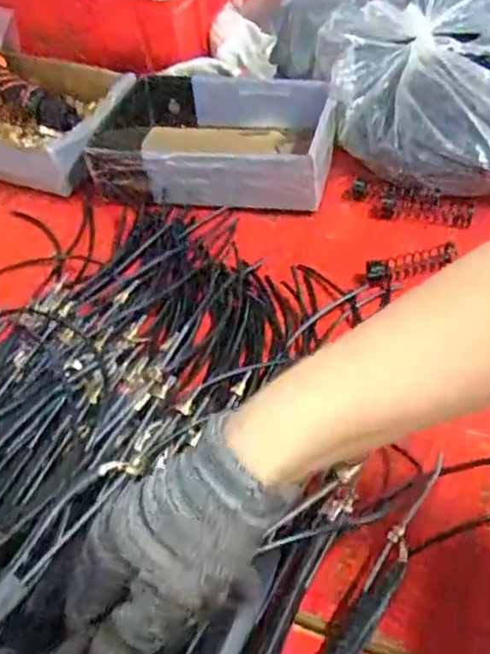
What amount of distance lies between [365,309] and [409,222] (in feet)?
0.432

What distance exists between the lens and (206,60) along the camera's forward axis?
2.737ft

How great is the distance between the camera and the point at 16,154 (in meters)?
0.794

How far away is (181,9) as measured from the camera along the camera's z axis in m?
0.811

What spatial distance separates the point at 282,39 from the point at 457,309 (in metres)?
0.685

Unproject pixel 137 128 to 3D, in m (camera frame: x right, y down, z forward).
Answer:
(-0.131, -0.247, 0.849)

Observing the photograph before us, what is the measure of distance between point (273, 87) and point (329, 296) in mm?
290

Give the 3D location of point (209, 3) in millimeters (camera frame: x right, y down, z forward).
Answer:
(-44, -410, 848)

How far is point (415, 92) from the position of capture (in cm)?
66.3

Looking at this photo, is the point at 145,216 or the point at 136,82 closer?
the point at 145,216

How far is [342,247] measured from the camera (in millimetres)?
672

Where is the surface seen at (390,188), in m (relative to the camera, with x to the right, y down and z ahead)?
(0.152, -0.146, 0.692)

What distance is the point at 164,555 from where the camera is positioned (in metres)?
0.289

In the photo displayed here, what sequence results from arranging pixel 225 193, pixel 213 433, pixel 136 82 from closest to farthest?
pixel 213 433
pixel 225 193
pixel 136 82

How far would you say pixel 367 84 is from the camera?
2.406ft

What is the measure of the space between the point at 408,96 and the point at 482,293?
449mm

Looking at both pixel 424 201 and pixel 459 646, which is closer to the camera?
pixel 459 646

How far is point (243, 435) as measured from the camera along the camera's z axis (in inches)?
11.58

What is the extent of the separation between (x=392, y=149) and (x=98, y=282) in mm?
319

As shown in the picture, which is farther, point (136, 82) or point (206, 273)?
point (136, 82)

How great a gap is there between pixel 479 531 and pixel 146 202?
1.524 feet

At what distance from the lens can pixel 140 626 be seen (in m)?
0.303

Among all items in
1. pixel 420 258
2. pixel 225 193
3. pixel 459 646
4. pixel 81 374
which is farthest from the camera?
pixel 225 193
